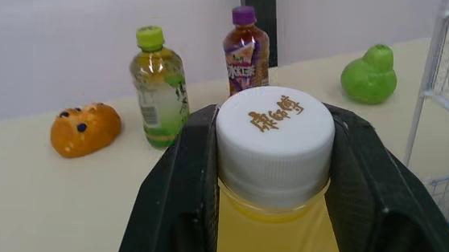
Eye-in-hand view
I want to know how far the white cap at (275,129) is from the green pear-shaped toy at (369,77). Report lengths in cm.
40.1 cm
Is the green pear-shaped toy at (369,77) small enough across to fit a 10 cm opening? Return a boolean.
true
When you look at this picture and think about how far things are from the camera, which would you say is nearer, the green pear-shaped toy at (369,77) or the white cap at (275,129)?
the white cap
